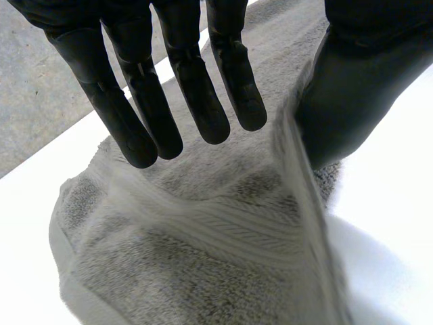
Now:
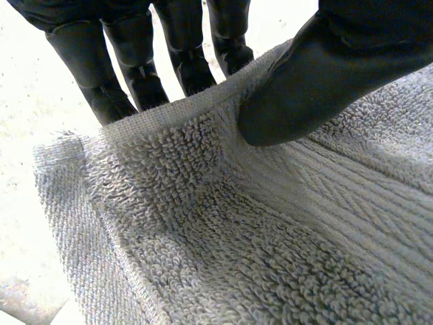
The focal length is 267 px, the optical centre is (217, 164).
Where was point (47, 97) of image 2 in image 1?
out of view
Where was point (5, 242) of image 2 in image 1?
out of view
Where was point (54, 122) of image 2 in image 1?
out of view
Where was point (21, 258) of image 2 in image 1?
out of view
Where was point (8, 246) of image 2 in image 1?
out of view
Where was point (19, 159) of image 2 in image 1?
out of view
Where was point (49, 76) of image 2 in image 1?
out of view
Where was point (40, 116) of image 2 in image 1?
out of view
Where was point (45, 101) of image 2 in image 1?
out of view
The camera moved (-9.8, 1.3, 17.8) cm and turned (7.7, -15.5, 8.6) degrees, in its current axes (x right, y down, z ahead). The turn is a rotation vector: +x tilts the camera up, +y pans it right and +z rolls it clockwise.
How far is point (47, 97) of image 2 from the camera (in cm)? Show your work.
Match in image 1: out of view, so can't triangulate
Depth: about 45.2 cm
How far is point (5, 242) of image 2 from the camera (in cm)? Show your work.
Match in image 1: out of view, so can't triangulate
Depth: about 44.6 cm
